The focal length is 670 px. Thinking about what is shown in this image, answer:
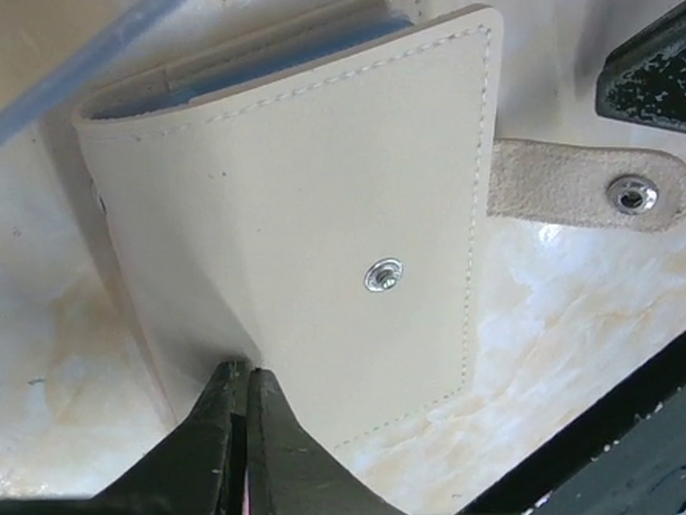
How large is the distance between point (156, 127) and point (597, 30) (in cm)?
12.0

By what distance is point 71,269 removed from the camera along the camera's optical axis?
0.127m

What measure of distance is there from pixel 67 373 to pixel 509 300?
0.135 metres

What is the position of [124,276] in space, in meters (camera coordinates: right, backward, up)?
(-0.044, -0.130, -0.004)

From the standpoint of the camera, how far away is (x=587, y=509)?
0.326 m

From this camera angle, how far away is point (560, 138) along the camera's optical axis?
19.0 centimetres

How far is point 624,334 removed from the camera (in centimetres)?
26.5

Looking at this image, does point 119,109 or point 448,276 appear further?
point 448,276

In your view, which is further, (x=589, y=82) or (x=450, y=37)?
(x=589, y=82)

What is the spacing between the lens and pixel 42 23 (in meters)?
0.105

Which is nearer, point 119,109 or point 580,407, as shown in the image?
point 119,109

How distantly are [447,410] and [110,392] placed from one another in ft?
0.391

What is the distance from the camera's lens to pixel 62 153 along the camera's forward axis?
0.381 feet

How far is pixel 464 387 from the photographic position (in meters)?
0.180

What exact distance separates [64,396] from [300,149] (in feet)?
0.248

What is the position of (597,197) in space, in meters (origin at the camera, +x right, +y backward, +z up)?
(0.058, -0.165, 0.014)

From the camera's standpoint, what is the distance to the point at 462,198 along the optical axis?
0.472 ft

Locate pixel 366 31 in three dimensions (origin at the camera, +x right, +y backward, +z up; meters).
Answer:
(0.004, -0.140, 0.045)

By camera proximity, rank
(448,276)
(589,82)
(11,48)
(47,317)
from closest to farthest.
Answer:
(11,48) → (47,317) → (448,276) → (589,82)

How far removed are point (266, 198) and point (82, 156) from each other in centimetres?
3.5

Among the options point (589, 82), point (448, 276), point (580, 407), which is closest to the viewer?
point (448, 276)

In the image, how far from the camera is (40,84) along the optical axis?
0.109 m

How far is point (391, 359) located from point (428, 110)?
0.061 metres
